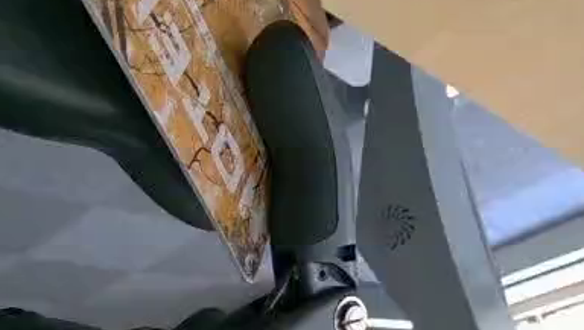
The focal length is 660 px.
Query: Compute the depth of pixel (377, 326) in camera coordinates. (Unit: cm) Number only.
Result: 362.1
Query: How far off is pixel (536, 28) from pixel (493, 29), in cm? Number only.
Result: 2.5
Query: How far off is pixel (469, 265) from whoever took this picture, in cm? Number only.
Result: 129.0
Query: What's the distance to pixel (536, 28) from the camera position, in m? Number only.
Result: 0.353
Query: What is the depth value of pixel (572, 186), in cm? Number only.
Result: 299.5
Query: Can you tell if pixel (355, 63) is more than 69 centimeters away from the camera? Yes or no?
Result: yes
